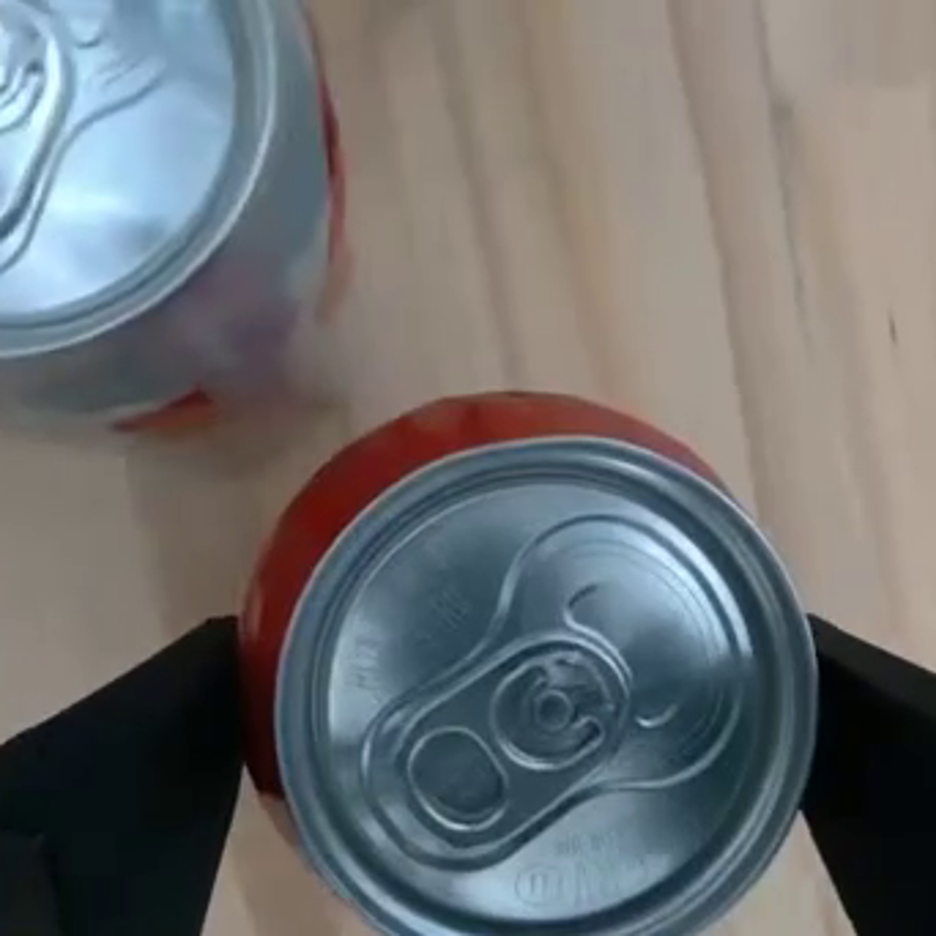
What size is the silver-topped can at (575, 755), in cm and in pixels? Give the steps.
Physical size ≈ 6.1 cm
Endpoints: (361, 442), (696, 932)
Apparent size = √((696 - 361)² + (932 - 442)²) = 594 px
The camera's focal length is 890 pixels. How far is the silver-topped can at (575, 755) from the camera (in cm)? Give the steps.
Distance from the camera = focal length × physical size / apparent size = 890 × 6.1 / 594 = 9.1 cm
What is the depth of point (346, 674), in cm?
8.7
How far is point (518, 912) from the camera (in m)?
0.09
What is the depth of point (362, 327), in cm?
20.5
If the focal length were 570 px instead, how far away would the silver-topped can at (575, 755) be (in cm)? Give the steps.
Distance from the camera = focal length × physical size / apparent size = 570 × 6.1 / 594 = 5.9 cm
